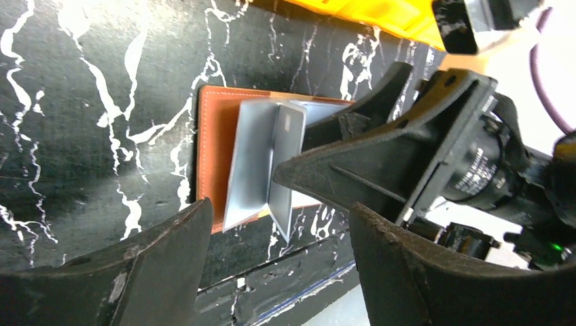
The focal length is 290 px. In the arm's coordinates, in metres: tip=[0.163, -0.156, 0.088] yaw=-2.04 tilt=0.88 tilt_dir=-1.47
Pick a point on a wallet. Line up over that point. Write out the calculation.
Wallet: at (221, 98)
Spot straight below the gripper: (200, 159)
Gap right in the picture ≈ 0.020 m
Gap up in the picture ≈ 0.038 m
Picture right, in the arm's axes = (cos(yaw), sin(yaw)) = (cos(-2.04), sin(-2.04)) = (-0.452, -0.892)
Picture up, in the arm's axes = (-sin(yaw), cos(yaw)) = (0.892, -0.452)
Move = gap right · picture right + gap up · picture up = 0.020 · (-0.452, -0.892) + 0.038 · (0.892, -0.452) = (0.025, -0.035) m
New position = tip + move = (0.163, -0.156) + (0.025, -0.035) = (0.188, -0.191) m
Distance to move = √(0.025² + (-0.035)²) = 0.043 m
Lined up already (within 0.02 m)? 0.043 ≥ 0.02, so no
